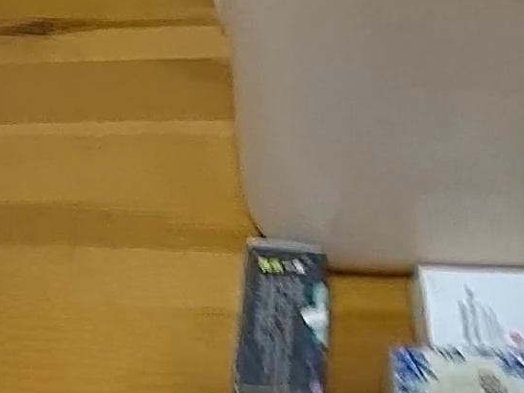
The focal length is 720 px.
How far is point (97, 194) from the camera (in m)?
0.270
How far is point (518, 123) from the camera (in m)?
0.164
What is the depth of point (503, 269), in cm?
21.2
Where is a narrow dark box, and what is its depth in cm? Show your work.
Location: (282, 330)
Endpoints: (237, 337), (326, 347)
Size in the image = sqrt((326 - 237)^2 + (347 - 337)^2) = 90 px
Physical size ≈ 2.4 cm
Depth = focal length * physical size / size in the image = 720 * 2.4 / 90 = 19.2 cm
